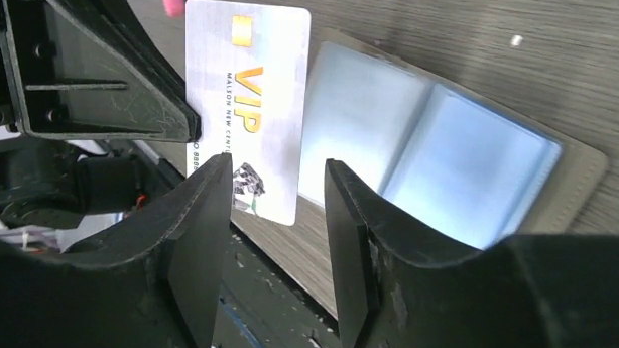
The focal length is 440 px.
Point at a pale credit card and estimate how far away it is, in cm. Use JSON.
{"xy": [246, 38], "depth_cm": 16.4}
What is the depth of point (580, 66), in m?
0.18
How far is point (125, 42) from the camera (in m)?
0.19
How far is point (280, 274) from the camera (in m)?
0.32
